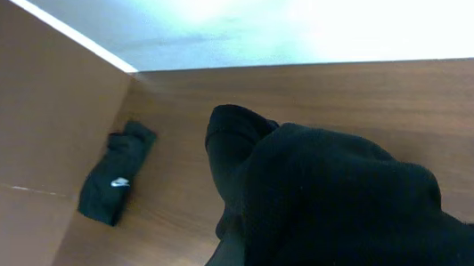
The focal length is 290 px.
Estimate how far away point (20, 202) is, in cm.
72.6
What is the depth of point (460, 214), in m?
0.428
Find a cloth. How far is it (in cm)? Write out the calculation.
Position in the image: (104, 189)
Edges: (93, 218), (137, 122)
Apparent size = √((137 − 93)² + (218 − 122)²) = 106 px
Real size ≈ 27.8 cm
Distance = focal length × real size / apparent size = 290 × 27.8 / 106 = 76.1 cm
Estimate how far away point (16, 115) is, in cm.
71.3
